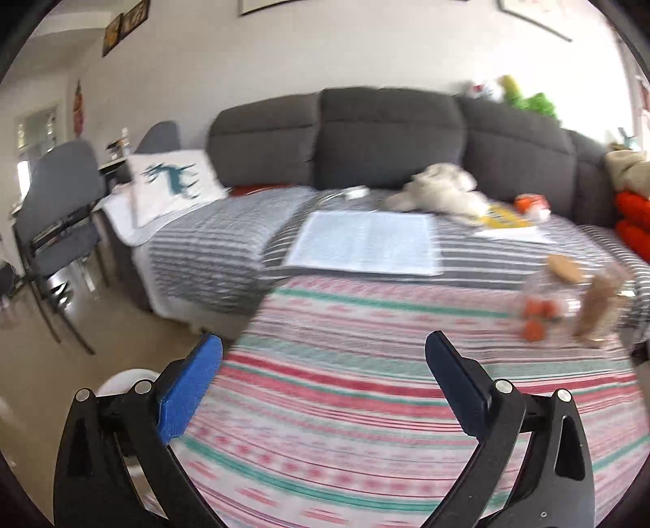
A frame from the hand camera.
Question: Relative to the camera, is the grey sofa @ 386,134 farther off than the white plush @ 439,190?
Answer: yep

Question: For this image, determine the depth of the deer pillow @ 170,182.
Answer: 74.5 cm

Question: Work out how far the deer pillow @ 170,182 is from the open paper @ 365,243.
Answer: 73.1 cm

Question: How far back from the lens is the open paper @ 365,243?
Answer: 49.4 cm

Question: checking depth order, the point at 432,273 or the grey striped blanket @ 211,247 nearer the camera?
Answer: the point at 432,273

